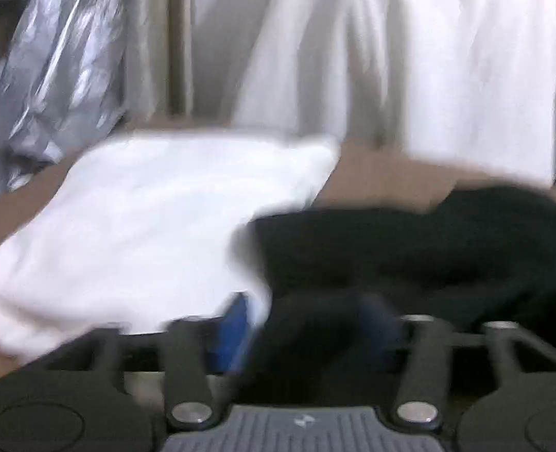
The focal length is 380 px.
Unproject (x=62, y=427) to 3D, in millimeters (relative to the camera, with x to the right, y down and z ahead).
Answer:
(-40, 36, 55)

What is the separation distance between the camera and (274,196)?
14.76 inches

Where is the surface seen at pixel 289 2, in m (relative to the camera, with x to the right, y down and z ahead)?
(0.016, -0.424, 0.650)

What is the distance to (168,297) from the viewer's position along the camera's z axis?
25.7 cm

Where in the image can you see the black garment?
(452, 254)

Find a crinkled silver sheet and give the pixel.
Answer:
[61, 63]

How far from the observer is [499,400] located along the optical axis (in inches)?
2.35

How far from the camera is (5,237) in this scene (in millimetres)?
398

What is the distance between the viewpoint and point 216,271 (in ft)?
0.95

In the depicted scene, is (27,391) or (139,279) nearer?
(27,391)

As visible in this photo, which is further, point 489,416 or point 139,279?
point 139,279

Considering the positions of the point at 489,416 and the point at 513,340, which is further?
the point at 513,340

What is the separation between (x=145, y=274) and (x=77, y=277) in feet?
0.18

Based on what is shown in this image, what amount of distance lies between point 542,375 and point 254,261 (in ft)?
0.83

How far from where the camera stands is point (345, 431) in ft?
0.19

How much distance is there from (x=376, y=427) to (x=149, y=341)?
0.06 m

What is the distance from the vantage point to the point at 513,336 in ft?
0.27

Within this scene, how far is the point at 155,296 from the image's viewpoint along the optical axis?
0.26m
